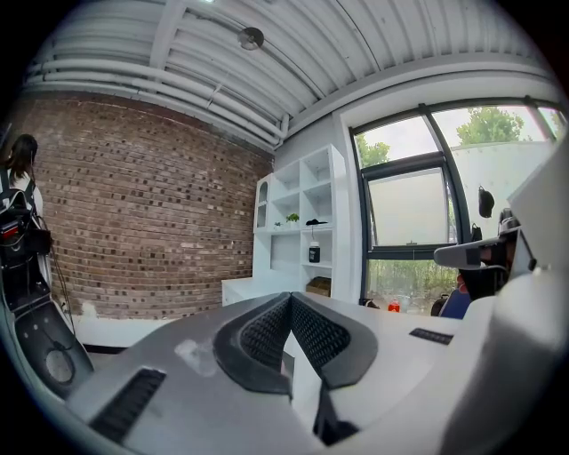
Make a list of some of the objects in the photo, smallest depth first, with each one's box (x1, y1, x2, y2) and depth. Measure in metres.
1. red can: [388, 299, 400, 312]; 0.890 m
2. white shelf cabinet: [222, 146, 350, 306]; 1.054 m
3. green potted plant: [286, 213, 300, 229]; 1.115 m

